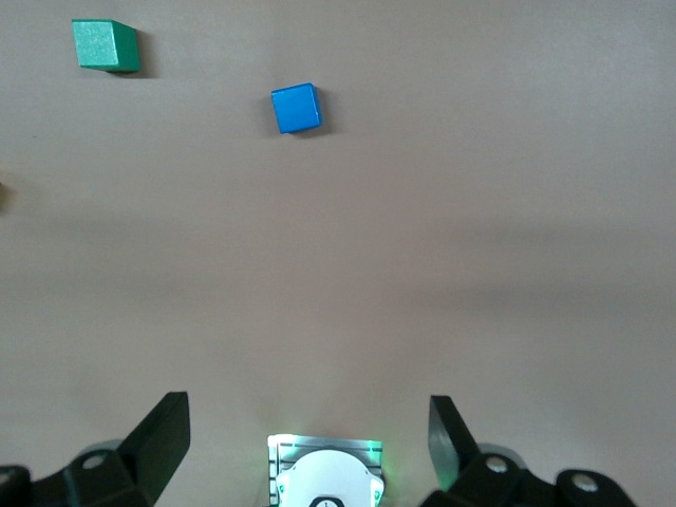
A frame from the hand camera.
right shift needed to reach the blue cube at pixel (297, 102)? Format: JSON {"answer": false}
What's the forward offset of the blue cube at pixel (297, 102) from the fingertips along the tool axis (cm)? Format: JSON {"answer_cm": 33.8}
